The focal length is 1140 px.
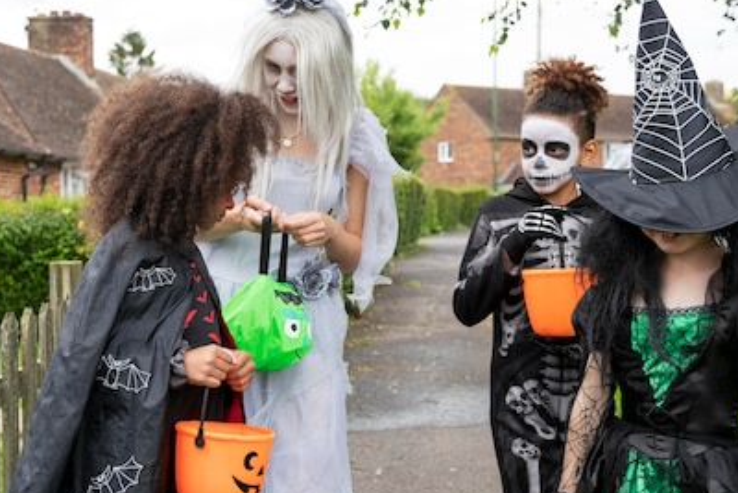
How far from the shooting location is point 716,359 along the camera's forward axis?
2.55 meters

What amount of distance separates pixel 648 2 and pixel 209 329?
1.29 m

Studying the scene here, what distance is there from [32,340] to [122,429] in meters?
1.69

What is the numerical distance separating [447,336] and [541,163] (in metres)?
9.71

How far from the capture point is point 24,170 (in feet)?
84.2

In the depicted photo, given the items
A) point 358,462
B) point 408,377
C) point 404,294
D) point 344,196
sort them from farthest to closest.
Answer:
point 404,294 → point 408,377 → point 358,462 → point 344,196

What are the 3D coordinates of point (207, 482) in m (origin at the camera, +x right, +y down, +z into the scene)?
(-0.37, 0.54, 2.56)

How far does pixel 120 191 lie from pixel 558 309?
1143 mm

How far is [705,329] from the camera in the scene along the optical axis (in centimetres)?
255

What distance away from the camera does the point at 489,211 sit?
3366 millimetres

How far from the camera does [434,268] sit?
22.6m

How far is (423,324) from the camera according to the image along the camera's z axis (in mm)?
13957

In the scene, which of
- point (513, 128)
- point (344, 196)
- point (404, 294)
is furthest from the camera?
point (513, 128)

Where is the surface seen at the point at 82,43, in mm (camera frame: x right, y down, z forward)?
(-9639, -6831, 37714)

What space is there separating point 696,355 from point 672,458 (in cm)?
23

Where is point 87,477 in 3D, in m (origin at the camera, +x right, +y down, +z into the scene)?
(-0.66, 0.54, 2.62)

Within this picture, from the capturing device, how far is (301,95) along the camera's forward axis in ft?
11.1

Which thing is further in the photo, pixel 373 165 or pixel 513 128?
pixel 513 128

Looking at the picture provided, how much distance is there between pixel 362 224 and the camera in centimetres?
358

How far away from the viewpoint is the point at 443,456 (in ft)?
23.8

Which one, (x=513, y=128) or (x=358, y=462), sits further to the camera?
(x=513, y=128)

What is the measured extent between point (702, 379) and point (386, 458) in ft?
15.6

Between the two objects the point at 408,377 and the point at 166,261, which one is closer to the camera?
the point at 166,261
